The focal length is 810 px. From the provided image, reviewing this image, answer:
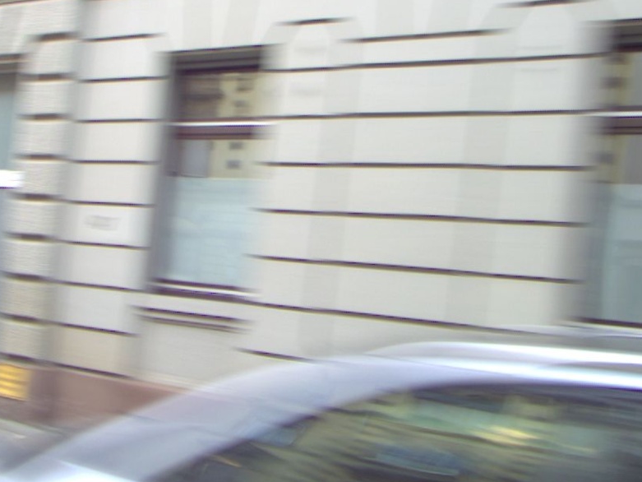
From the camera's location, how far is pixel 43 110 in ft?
24.7

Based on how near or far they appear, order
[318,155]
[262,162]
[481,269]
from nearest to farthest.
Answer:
[481,269], [318,155], [262,162]

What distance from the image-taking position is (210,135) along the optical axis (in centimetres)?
723

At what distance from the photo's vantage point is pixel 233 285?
703 centimetres

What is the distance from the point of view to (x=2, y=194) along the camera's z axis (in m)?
7.89

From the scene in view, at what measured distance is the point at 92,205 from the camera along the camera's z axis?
736 cm

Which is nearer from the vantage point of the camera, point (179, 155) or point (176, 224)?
point (176, 224)

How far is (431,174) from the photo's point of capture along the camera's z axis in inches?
246

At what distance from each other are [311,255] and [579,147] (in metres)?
1.99

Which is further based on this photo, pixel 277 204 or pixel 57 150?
pixel 57 150

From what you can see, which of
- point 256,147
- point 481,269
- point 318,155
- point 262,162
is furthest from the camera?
point 256,147

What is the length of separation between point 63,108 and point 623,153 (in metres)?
4.72

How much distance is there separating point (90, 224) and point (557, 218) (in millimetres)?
3967

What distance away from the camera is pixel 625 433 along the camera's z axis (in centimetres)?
152

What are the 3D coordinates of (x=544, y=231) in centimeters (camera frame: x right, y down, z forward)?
(149, -4, 593)

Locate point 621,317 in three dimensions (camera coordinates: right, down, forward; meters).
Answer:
(2.01, 0.52, 5.98)

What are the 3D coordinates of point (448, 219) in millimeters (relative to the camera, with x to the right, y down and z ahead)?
(894, -139, 6216)

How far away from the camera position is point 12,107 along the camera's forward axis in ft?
26.2

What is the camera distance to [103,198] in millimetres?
7307

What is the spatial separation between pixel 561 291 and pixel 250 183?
272cm

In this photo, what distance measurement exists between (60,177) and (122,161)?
2.11ft

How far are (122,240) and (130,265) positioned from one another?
24 cm

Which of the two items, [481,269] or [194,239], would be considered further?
[194,239]
